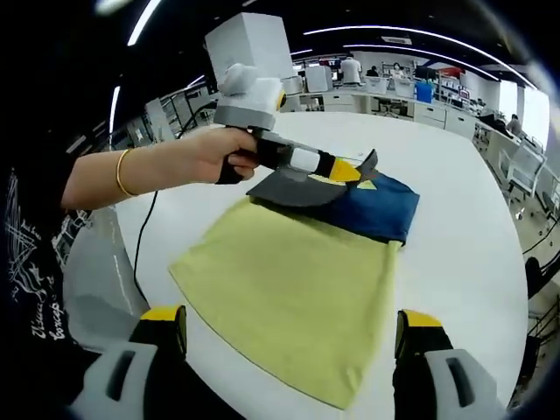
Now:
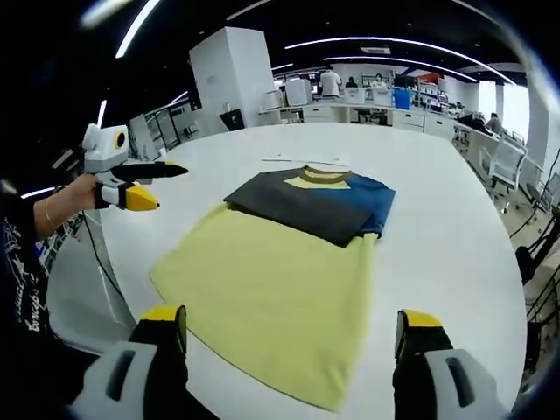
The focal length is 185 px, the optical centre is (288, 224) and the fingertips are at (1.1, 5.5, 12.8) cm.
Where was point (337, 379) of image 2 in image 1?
[352, 379]
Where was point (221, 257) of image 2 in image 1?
[245, 255]
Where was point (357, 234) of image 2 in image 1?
[381, 240]
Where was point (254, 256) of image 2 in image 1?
[277, 255]
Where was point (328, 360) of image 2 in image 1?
[345, 361]
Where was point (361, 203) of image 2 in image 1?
[386, 206]
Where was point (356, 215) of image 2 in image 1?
[381, 218]
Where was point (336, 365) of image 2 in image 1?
[352, 366]
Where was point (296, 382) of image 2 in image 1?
[310, 381]
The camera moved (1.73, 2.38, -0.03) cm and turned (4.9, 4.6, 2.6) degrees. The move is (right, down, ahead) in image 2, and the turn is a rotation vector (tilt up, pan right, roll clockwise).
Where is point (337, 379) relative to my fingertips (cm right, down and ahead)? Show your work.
Same point in image 1: (352, 379)
Lens distortion: too large to triangulate
Depth by eye ≈ 13.0 cm
Right of the camera ≈ 4.8 cm
Down from the camera ≈ 15.2 cm
Offset = (right, down, depth) − fingertips = (4.8, 15.2, 13.0) − (1.1, 5.5, 12.8) = (3.7, 9.7, 0.2) cm
Between the fingers? no
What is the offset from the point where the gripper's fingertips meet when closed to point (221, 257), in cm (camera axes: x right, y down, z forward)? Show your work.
Same point in image 1: (245, 255)
Lens distortion: too large to triangulate
Depth by eye ≈ 28.4 cm
Right of the camera ≈ -10.9 cm
Down from the camera ≈ 5.4 cm
Offset = (right, down, depth) − fingertips = (-10.9, 5.4, 28.4) − (1.1, 5.5, 12.8) = (-12.0, -0.1, 15.6) cm
Between the fingers? no
